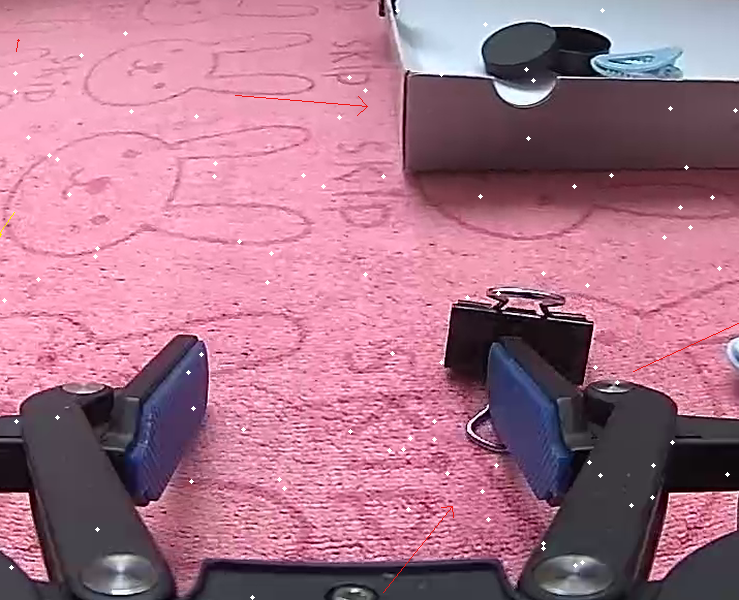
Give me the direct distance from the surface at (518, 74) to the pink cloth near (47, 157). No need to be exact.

188 mm

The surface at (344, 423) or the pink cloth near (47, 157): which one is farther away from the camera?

The pink cloth near (47, 157)

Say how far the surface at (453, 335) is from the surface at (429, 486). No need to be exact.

36 mm

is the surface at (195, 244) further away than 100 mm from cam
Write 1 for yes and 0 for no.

1

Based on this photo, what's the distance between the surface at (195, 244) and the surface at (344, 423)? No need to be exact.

82 mm

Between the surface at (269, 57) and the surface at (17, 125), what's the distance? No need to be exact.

119 mm

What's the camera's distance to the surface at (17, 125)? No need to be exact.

287 mm

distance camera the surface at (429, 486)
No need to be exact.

156 mm

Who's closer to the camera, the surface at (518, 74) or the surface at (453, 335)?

The surface at (453, 335)

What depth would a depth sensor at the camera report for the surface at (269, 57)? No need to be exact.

337 mm

